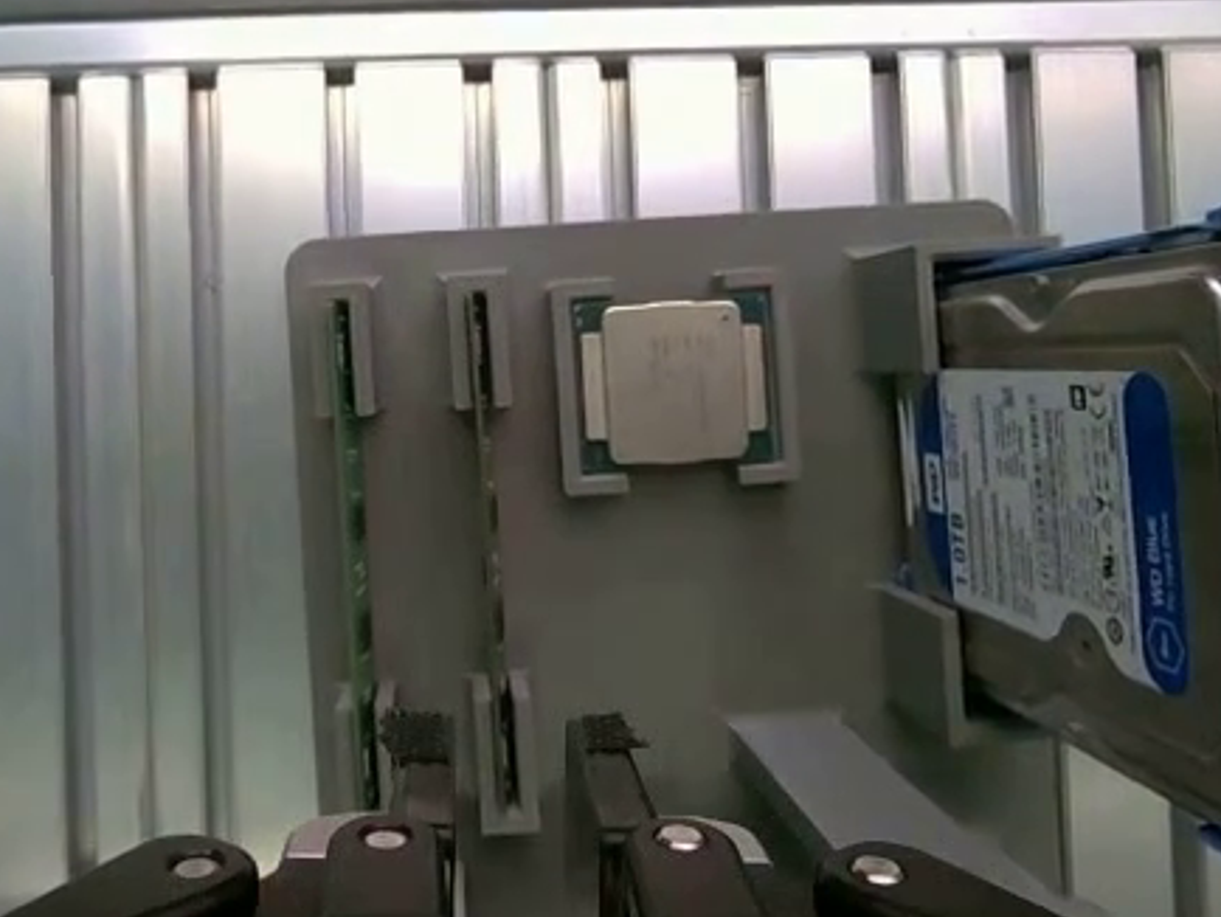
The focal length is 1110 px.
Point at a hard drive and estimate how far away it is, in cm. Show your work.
Position in the image: (1138, 420)
Edge pixels: (1135, 243), (1135, 777)
Span in the image = 777 − 243 = 534 px
Real span ≈ 10.2 cm
Distance from the camera = focal length × real span ÷ span in the image = 1110 × 10.2 ÷ 534 = 21.2 cm
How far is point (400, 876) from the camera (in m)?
0.10
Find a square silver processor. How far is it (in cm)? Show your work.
Position in the image: (673, 355)
Edge pixels: (675, 302), (675, 462)
Span in the image = 462 − 302 = 160 px
Real span ≈ 4.3 cm
Distance from the camera = focal length × real span ÷ span in the image = 1110 × 4.3 ÷ 160 = 29.8 cm
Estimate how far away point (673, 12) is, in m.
0.32
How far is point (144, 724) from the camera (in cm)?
31.3
